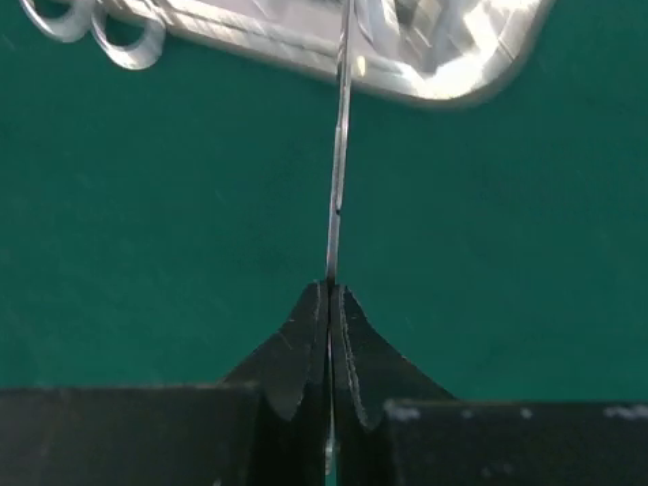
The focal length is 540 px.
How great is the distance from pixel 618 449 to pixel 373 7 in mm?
199

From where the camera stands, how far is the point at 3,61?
0.228 m

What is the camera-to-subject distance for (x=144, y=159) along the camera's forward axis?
240 millimetres

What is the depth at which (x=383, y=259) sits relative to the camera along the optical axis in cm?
24.8

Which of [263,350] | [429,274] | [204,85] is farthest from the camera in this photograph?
[429,274]

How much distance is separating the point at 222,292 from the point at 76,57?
0.122m

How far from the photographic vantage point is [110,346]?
287 mm

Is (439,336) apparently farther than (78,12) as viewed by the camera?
Yes

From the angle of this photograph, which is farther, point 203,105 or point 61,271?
point 61,271

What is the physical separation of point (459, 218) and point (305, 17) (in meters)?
0.106

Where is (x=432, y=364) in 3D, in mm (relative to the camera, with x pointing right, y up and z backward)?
(54, -61, -269)

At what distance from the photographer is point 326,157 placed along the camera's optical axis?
0.755 ft

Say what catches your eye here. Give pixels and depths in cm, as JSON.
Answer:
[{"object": "slim silver instrument", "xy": [342, 121], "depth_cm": 21.9}]

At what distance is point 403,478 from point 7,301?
0.303 m

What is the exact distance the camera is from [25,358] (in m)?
0.297

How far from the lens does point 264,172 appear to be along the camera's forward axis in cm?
23.6

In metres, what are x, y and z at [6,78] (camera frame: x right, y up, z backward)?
(-0.138, 0.071, -0.231)

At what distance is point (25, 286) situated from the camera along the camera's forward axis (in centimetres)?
27.6
